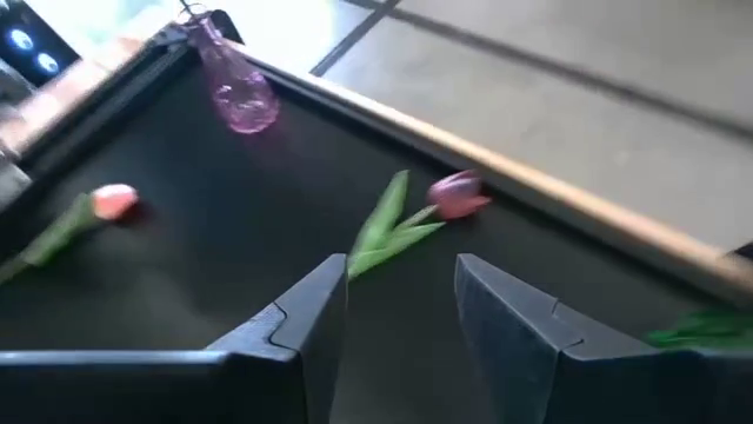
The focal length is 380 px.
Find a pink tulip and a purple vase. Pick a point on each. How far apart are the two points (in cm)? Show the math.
Pink tulip: at (455, 198), depth ≈ 35.2 cm
Purple vase: at (247, 104), depth ≈ 44.4 cm
Offset in the image plane ≈ 24.9 cm
Depth offset = 44.4 − 35.2 = 9.2 cm
Straight-line distance = √(offset in the image plane² + depth offset²) = √(24.9² + 9.2²) = 26.5 cm
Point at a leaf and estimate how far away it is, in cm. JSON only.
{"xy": [380, 223], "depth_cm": 36.5}
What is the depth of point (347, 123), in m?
0.45
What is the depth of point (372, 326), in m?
0.34
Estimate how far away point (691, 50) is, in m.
1.44
